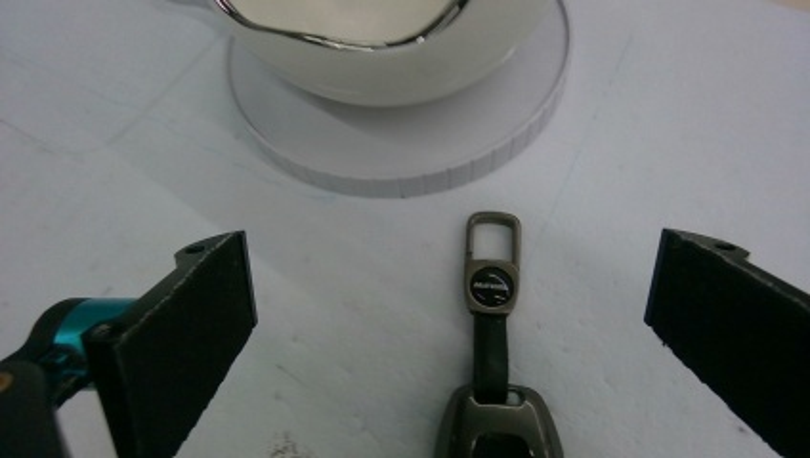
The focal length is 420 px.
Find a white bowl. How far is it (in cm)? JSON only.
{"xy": [373, 52], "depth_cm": 12.5}
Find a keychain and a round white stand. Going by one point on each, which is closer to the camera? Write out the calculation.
Keychain: pixel (495, 424), depth ≈ 12.8 cm
Round white stand: pixel (405, 151), depth ≈ 17.8 cm
Depths: 12.8 < 17.8
Answer: keychain
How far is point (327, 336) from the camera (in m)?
0.161
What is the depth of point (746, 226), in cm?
16.7
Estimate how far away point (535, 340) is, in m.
0.155
